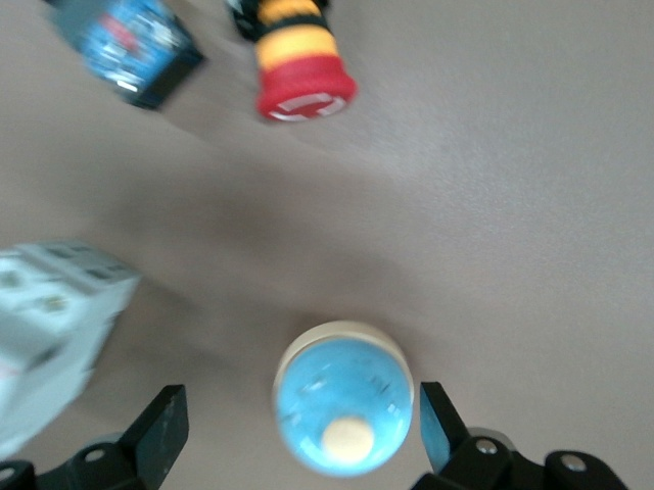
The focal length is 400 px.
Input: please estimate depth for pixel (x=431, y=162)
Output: I'd say 0.172 m.
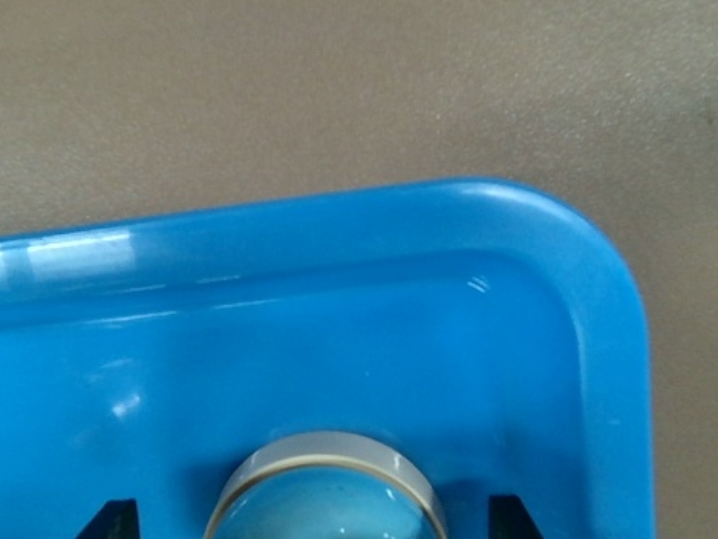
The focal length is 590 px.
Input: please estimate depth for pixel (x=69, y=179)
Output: I'd say 0.151 m.
